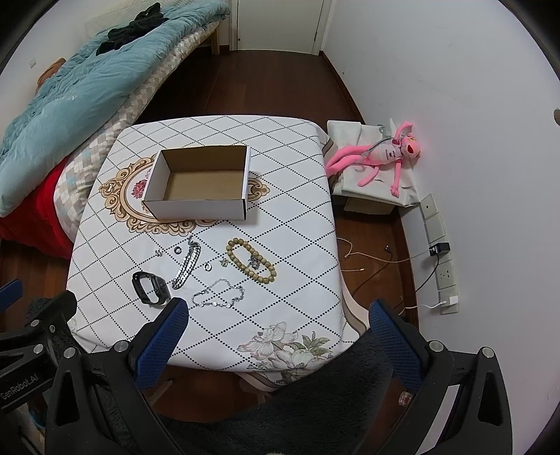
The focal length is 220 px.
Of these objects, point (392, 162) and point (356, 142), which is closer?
point (392, 162)

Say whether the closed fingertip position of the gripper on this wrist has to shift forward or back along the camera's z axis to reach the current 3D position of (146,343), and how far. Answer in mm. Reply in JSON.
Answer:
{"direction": "back", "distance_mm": 62}

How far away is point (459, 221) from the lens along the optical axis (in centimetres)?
50.9

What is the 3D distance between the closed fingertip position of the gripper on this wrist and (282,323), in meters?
0.216

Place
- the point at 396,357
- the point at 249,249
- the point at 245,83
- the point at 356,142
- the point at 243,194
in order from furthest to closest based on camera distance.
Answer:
the point at 245,83 → the point at 356,142 → the point at 249,249 → the point at 243,194 → the point at 396,357

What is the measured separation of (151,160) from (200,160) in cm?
14.7

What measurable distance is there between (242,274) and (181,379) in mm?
599

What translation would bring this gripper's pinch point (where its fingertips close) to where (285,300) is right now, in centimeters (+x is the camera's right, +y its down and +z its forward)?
(1.0, 6.4, 20.6)

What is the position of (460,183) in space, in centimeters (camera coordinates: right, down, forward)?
(57.7, -17.3, 48.5)

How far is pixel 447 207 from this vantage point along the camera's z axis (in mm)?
559

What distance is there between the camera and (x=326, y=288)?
34.6 cm

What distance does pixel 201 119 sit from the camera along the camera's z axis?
0.474 meters

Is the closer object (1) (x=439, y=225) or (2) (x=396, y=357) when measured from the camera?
(2) (x=396, y=357)

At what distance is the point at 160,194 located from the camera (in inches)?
14.36

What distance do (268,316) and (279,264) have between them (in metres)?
0.089

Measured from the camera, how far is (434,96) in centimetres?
50.2

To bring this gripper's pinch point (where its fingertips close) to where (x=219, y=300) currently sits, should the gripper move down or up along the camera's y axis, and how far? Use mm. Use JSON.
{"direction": "down", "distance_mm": 63}

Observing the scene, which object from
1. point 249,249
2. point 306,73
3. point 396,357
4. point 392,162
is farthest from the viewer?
point 306,73

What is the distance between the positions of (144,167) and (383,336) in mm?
521

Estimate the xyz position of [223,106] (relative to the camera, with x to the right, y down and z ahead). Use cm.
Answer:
(-33.9, -81.8, 113.2)

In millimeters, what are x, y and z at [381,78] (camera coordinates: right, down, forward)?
(539, -831, 803)

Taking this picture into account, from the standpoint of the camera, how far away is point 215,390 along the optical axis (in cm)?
60.2

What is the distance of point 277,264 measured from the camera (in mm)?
357

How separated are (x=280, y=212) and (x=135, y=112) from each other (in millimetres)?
631

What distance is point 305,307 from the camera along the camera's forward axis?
1.096ft

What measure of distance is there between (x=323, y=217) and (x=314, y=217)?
1.6 cm

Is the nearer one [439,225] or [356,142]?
[439,225]
